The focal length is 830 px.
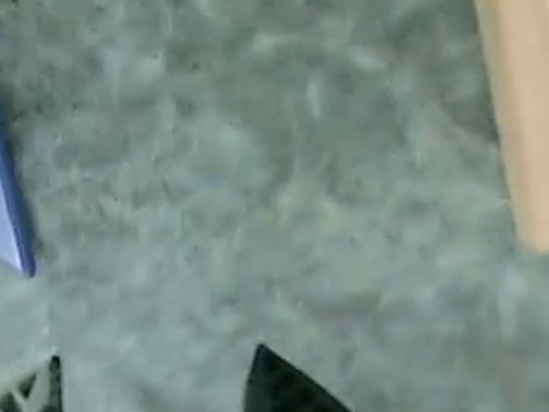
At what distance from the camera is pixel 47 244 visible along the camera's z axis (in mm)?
172

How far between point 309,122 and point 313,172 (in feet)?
0.034

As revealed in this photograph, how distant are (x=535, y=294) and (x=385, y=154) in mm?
46

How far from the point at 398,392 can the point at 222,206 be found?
0.190ft

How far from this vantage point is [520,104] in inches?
6.92

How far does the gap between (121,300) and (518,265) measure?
85 mm

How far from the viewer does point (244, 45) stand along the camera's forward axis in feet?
0.564

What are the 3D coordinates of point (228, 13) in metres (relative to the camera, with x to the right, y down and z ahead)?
(-0.009, -0.038, 0.170)

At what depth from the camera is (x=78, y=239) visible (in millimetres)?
173

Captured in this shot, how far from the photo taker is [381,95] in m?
0.178

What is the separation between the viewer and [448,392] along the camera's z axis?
19.1 cm

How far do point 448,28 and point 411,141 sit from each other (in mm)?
23

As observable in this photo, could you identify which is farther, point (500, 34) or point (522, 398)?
point (522, 398)

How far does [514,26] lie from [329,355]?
0.247 ft

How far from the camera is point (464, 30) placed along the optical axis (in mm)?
178

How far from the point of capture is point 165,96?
171 mm

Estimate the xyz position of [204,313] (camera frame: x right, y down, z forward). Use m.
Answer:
(-0.015, 0.023, 0.180)

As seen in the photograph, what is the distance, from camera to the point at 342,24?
0.175 meters

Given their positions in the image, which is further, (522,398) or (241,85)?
(522,398)

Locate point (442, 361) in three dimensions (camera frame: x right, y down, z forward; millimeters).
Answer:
(37, 34, 190)
